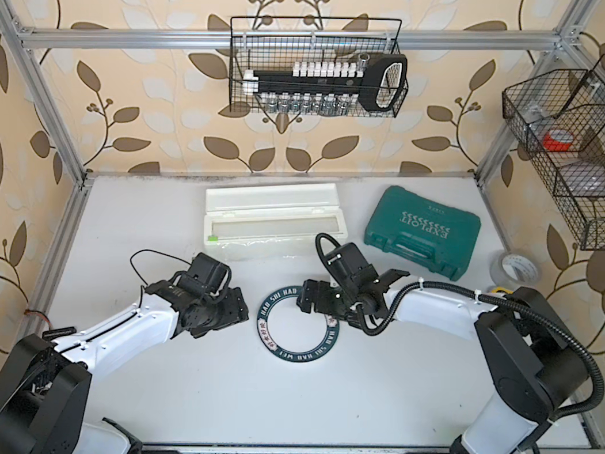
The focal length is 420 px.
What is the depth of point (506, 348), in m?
0.472
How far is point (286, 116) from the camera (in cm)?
111.5
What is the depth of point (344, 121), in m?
1.127
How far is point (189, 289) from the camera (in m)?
0.695
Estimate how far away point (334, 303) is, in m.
0.823
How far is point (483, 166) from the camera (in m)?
1.220
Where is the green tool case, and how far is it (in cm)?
(437, 237), 103.0 cm
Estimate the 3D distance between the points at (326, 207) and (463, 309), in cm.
53.9
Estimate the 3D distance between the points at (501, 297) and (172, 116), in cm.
86.1
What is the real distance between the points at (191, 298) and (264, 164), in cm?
67.4
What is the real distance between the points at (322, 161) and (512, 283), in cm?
56.6
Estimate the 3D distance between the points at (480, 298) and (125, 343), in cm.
44.7
